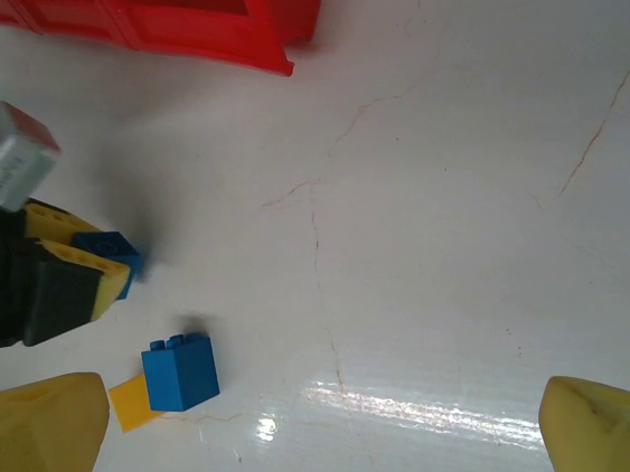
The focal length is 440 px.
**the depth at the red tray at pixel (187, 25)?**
Depth: 237 mm.

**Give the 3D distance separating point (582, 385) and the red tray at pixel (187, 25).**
Somewhere around 242 mm.

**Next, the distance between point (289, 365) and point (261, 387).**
28 mm

